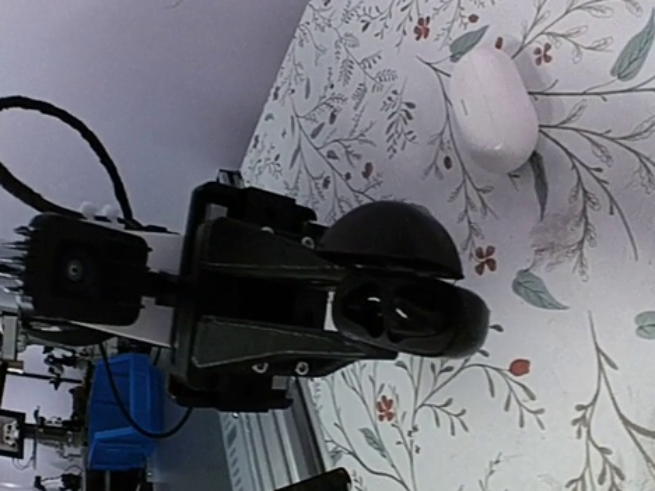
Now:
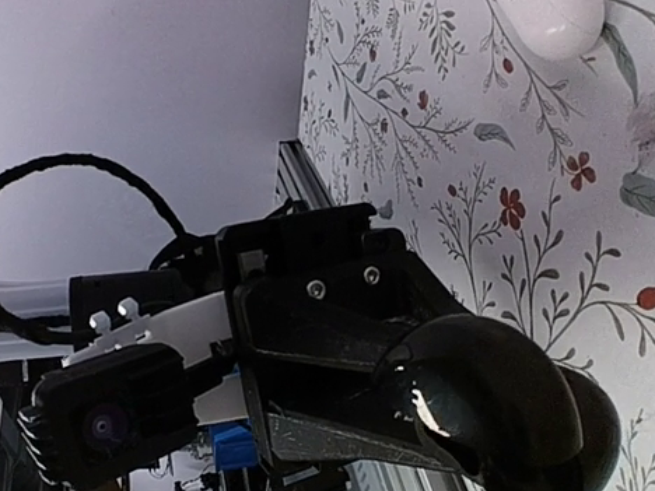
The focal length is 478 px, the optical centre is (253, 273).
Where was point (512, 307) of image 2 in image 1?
[406, 358]
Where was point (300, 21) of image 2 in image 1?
[271, 66]
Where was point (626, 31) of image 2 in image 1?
[548, 162]
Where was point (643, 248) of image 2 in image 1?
[521, 328]
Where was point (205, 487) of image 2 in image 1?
[64, 487]
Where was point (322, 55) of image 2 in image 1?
[284, 103]
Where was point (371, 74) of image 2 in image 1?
[326, 135]
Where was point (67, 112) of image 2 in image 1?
[34, 90]
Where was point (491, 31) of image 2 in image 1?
[442, 131]
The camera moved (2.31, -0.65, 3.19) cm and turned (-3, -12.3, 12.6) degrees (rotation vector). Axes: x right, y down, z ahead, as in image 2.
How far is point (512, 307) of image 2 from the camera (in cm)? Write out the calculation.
Match in image 1: (406, 358)
Lens distortion: too large to triangulate
Estimated depth ≈ 19.5 cm
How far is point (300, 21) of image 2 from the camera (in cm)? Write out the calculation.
Match in image 1: (271, 66)
Lens distortion: too large to triangulate
Estimated depth ≈ 51.4 cm
